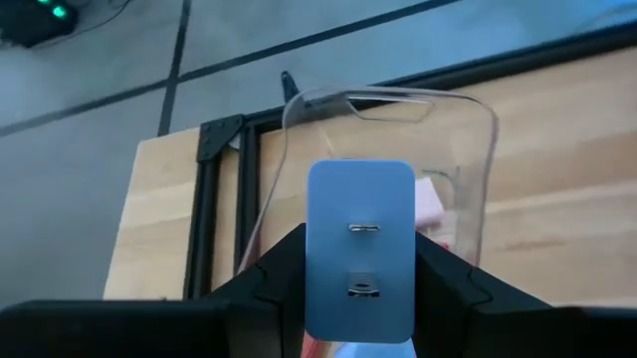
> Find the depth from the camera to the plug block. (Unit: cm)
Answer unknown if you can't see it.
8.0
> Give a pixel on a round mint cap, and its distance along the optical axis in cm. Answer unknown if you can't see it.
unknown
